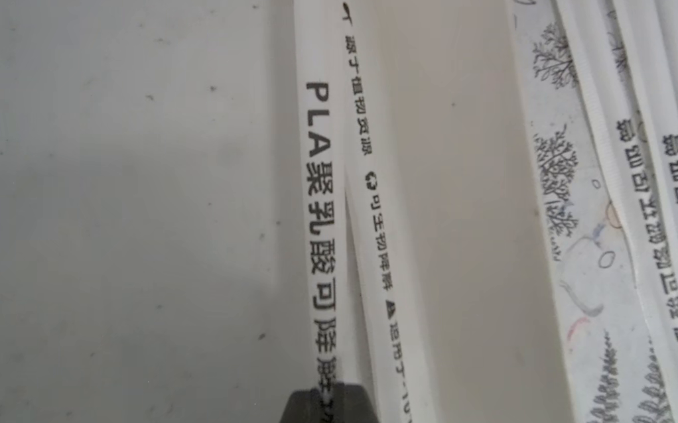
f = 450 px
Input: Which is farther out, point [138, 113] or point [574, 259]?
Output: point [574, 259]
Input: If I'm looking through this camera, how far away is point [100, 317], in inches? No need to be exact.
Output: 4
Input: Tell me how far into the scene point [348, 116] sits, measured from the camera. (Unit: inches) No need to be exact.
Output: 4
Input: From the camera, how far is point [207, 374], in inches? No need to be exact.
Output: 4
